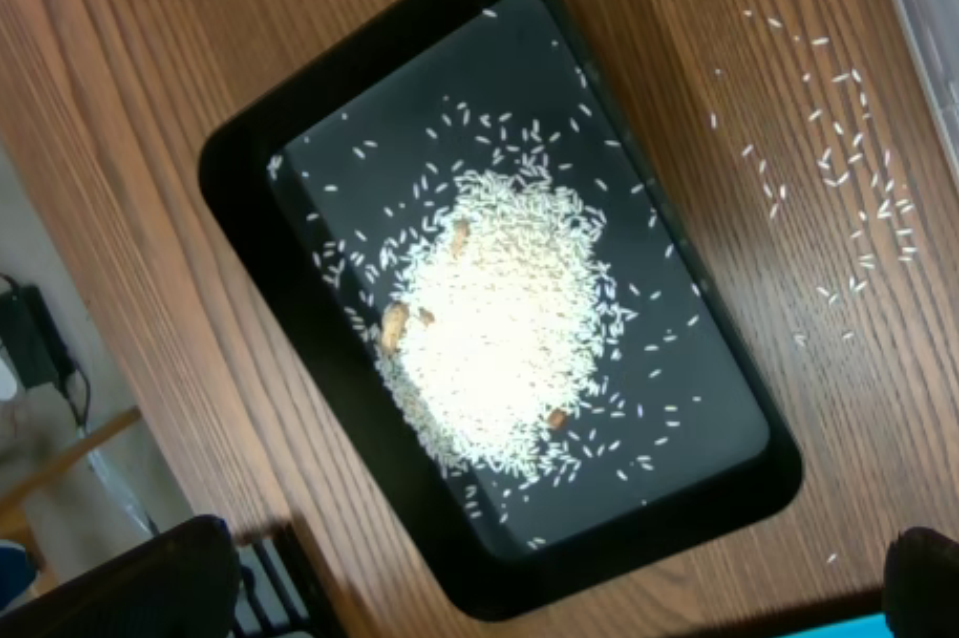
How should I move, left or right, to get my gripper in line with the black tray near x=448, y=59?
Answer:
left
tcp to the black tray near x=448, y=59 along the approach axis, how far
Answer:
26.8 cm
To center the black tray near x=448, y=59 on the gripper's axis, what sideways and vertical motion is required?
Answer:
left 5.5 cm / up 3.9 cm
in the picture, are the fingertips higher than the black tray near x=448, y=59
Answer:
no
